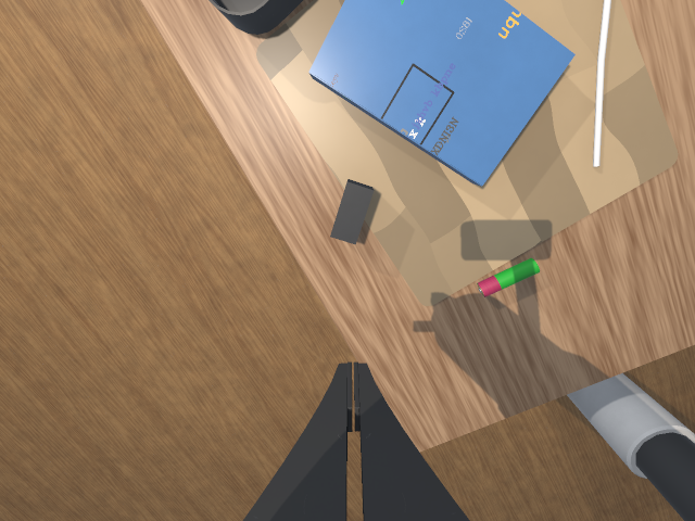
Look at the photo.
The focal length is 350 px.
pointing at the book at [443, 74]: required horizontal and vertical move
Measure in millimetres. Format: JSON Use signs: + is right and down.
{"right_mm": 83, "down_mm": -141}

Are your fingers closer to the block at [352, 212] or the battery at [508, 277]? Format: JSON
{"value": "block"}

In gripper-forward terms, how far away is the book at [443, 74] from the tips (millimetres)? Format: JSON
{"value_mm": 234}

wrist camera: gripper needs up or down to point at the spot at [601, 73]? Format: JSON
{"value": "up"}

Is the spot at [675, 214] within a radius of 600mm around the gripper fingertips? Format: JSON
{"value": true}

